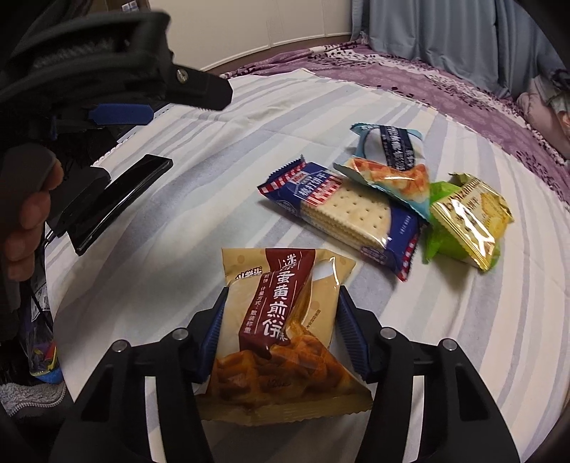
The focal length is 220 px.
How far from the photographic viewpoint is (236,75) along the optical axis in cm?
59.9

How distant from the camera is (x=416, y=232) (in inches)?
5.00

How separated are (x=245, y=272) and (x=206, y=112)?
337 mm

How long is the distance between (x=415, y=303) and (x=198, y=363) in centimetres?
12.3

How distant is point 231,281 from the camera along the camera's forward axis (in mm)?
118

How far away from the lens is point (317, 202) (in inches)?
5.67

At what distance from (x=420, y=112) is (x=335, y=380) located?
42.0 centimetres

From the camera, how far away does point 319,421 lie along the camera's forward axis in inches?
3.30

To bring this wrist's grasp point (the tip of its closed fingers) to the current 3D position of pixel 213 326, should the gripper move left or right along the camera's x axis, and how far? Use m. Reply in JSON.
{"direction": "left", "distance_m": 0.031}

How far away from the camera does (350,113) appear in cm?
26.7

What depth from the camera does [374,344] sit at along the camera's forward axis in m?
0.071

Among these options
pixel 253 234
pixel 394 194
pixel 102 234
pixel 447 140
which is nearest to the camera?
pixel 394 194

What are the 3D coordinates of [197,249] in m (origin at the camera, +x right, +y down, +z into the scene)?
(-0.066, 0.011, 0.156)

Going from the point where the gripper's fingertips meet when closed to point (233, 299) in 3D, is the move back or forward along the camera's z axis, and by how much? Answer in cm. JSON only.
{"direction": "back", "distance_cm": 2.7}

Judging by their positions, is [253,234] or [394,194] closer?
[394,194]

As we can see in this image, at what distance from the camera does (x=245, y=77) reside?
466 mm

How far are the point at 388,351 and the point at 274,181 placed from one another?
0.136m

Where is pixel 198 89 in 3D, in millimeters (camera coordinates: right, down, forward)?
(-36, -61, 72)

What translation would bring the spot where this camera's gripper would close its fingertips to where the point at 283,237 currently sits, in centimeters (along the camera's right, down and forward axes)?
(-0.2, -3.5, 2.6)

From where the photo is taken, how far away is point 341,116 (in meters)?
0.261

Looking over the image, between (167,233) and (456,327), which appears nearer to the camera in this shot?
(456,327)

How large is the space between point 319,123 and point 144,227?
235mm

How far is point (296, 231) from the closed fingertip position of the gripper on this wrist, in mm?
48

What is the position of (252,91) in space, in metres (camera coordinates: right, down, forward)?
(-0.064, -0.289, 0.371)

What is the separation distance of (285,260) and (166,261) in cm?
9.8

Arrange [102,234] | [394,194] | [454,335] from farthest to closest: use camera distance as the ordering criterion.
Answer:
1. [102,234]
2. [394,194]
3. [454,335]

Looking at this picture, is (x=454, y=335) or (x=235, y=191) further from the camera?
(x=235, y=191)
